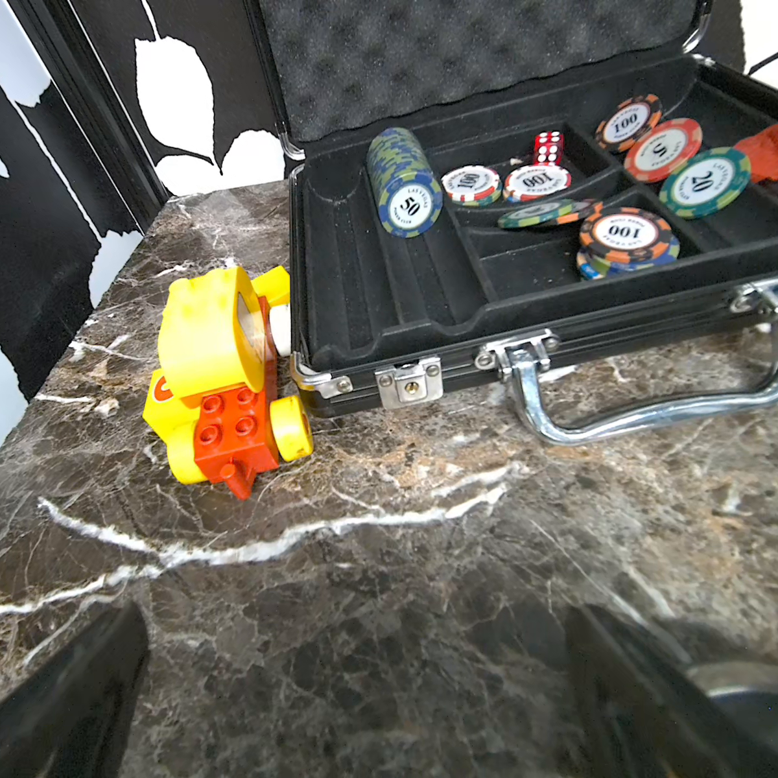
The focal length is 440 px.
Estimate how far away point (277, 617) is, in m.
0.164
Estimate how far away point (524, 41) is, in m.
0.294
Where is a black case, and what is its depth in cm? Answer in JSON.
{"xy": [409, 298], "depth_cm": 24.0}
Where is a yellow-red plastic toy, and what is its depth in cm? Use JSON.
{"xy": [218, 417], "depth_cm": 19.3}
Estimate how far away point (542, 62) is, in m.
0.302
